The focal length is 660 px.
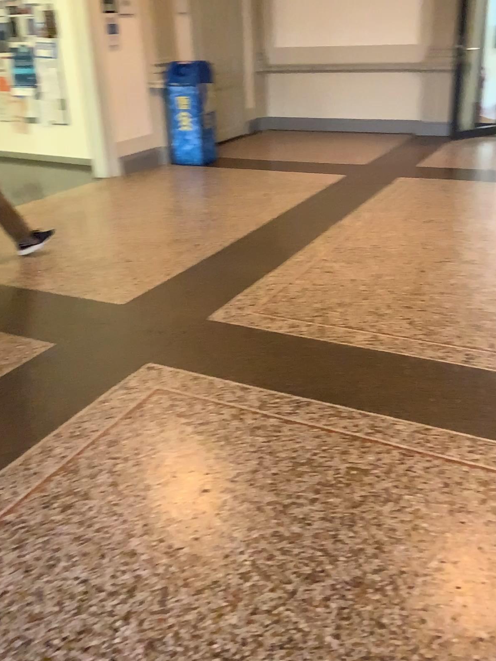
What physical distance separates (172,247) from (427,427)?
8.78ft

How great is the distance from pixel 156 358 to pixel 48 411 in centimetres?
59

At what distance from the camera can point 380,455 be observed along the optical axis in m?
2.40

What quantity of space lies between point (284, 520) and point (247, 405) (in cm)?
70

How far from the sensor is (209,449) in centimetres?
248

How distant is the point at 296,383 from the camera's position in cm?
288

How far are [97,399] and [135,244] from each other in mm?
2188

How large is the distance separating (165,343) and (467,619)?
77.2 inches

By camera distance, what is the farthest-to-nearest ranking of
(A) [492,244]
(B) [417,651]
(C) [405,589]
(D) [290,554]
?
(A) [492,244], (D) [290,554], (C) [405,589], (B) [417,651]

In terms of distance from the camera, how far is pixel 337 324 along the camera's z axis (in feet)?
11.2

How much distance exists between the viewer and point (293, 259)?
4.37 m

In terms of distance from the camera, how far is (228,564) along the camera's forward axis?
1955mm

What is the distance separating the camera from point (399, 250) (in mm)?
4467

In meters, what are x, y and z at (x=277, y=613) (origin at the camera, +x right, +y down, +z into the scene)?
(0.08, 0.76, 1.78)

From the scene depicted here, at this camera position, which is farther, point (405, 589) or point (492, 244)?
point (492, 244)

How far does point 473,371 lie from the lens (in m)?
2.91

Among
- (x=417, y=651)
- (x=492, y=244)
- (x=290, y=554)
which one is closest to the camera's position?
(x=417, y=651)

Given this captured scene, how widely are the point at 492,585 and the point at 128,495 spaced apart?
1166 millimetres

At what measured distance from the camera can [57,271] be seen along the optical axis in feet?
14.3

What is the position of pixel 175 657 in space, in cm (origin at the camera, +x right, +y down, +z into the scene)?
(-18, 82, 168)

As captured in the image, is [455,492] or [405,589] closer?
[405,589]

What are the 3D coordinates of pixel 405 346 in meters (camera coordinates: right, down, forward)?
(0.75, 0.08, 3.15)
